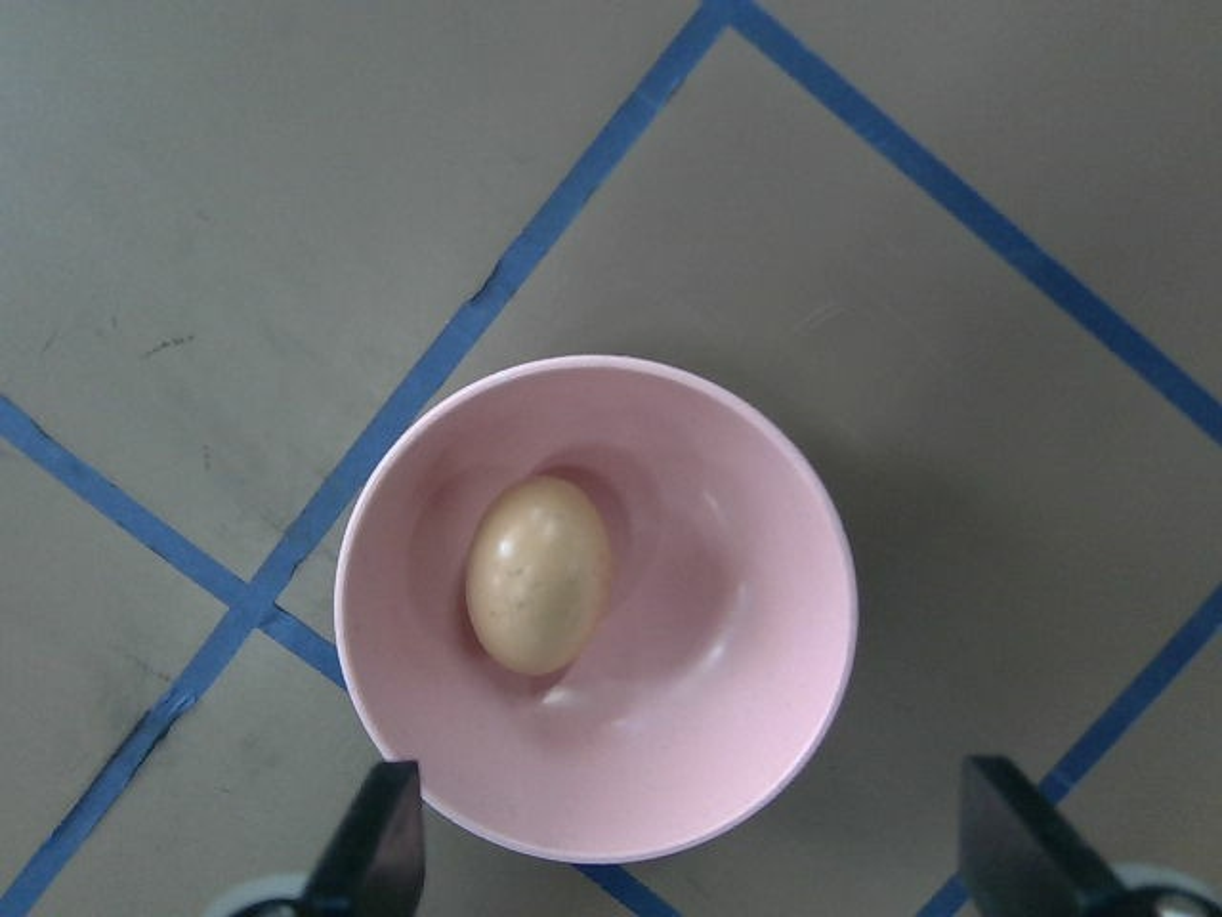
The width across the pink bowl near <701, 692> works out to 13 centimeters.
The egg near <541, 545> is roughly 4 centimeters across.
A straight line from the pink bowl near <701, 692> to the egg near <541, 545> would be 7 centimeters long.
The pink bowl near <701, 692> lies at roughly 27 centimeters from the camera.
